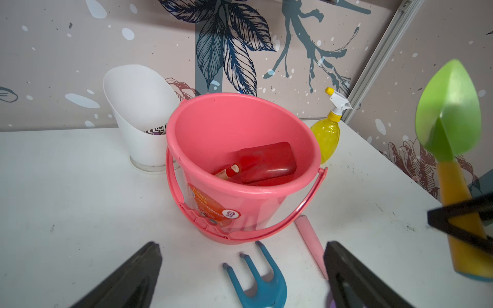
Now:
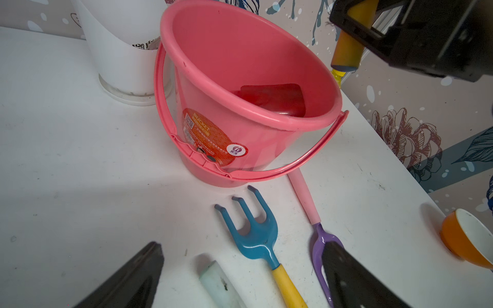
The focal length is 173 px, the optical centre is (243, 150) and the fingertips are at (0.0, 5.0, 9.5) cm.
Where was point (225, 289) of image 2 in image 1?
out of view
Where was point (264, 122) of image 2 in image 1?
[241, 195]
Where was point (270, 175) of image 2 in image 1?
[266, 233]
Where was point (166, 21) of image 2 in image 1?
[170, 125]
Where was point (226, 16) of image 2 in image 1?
[221, 102]
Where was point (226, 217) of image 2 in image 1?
[233, 278]
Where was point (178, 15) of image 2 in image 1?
[180, 116]
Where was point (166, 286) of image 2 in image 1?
out of view
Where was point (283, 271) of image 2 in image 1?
out of view
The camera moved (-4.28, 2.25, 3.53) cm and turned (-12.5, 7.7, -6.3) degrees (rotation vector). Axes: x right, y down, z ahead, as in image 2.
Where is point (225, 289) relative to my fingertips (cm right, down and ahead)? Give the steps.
Same point in image 1: out of view, so can't triangulate
Depth by eye: about 19.3 cm
Right of the camera: about -2.0 cm
Down from the camera: about 14.5 cm
From the fingertips = (right, down, depth) - fingertips = (-2.0, 14.5, 19.3) - (0.0, 5.0, 9.5) = (-2.0, 9.5, 9.8) cm
Between the fingers? no
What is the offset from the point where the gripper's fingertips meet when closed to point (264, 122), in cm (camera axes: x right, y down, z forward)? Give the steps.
Same point in image 1: (241, 195)
Lens distortion: small
With the camera's turn undone = (241, 195) rotated by (12.5, -7.7, 6.3) degrees = (215, 155)
Parallax in x = 215 - 264 = -49 px
Pixels from centre = 215 - 243 = -28 px
Depth = (focal length * move right - pixels from centre * move ahead) / parallax = (173 * (-4.28) - (-28) * 3.53) / (-49) = (-740.44 - (-98.84)) / (-49) = -641.6 / (-49) = 13.1 cm
Right of the camera: about 1.5 cm
Down from the camera: about -2.0 cm
From the fingertips = (right, down, depth) - fingertips = (1.5, -2.0, 13.1) - (0.0, 5.0, 9.5) = (1.5, -7.0, 3.6) cm
Between the fingers? no
